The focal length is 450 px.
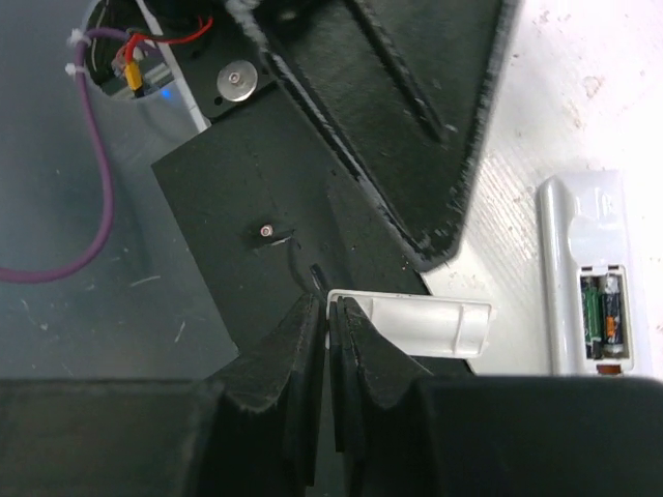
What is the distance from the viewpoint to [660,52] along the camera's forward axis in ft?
0.860

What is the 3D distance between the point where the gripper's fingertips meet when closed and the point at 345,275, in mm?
146

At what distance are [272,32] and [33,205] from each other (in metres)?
0.334

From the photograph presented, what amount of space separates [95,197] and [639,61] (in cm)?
37.8

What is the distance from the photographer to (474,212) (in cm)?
28.0

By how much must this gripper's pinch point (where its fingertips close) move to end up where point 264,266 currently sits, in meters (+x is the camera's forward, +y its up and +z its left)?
(0.157, 0.006, 0.044)

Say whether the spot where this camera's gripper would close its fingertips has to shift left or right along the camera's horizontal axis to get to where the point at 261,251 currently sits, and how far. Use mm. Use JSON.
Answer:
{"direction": "left", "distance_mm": 46}

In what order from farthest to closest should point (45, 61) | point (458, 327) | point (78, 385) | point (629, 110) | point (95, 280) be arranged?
1. point (45, 61)
2. point (95, 280)
3. point (629, 110)
4. point (458, 327)
5. point (78, 385)

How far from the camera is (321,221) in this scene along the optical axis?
0.987ft

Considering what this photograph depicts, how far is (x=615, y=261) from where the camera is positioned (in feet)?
0.790

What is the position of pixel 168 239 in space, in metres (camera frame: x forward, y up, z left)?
(0.324, 0.006, 0.117)

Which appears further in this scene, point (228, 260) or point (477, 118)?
point (228, 260)

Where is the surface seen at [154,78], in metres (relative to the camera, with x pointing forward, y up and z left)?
(0.334, 0.127, 0.132)

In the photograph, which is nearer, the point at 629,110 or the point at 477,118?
the point at 477,118

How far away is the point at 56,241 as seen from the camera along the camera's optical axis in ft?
1.134

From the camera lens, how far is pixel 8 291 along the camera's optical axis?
355 millimetres

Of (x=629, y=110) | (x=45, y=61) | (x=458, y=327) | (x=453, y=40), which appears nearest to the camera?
(x=453, y=40)

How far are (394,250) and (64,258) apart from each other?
25.0 centimetres

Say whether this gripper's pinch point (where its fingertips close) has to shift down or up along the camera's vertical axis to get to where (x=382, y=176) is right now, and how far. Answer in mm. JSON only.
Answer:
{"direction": "up", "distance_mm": 37}

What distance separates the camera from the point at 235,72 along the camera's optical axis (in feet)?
1.022

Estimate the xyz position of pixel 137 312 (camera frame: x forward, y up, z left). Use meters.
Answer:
(0.327, -0.046, 0.141)

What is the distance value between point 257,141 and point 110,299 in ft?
0.524

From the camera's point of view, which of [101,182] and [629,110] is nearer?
[629,110]

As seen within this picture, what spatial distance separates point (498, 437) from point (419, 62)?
9.5 cm

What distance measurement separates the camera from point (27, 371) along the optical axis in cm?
34.6

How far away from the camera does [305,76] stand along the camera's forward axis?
0.354ft

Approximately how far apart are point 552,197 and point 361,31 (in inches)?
7.62
